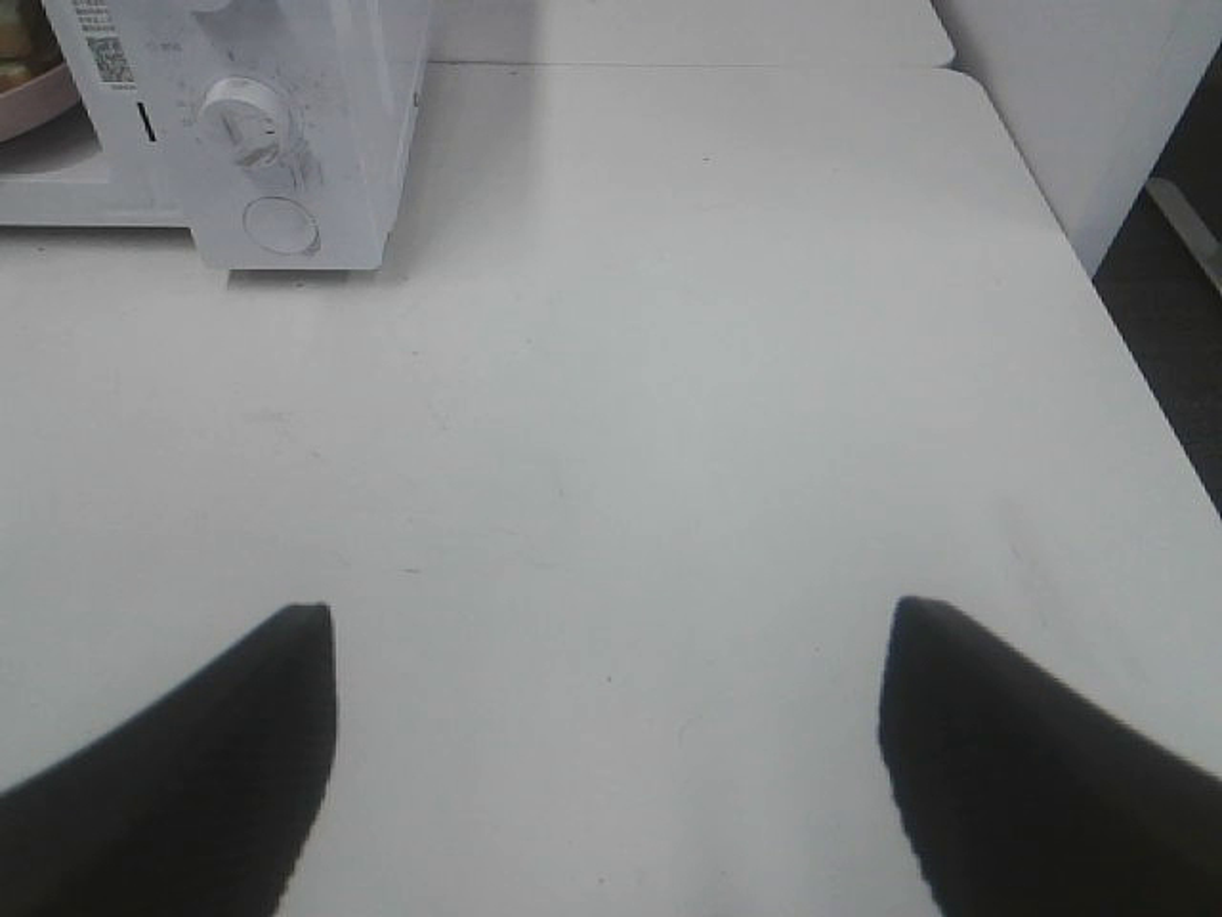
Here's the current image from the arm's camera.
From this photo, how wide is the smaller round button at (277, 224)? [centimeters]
3.5cm.
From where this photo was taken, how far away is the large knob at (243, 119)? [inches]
16.6in.
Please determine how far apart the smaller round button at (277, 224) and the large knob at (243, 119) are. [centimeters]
7.1cm.
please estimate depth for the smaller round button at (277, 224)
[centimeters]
48.4cm.
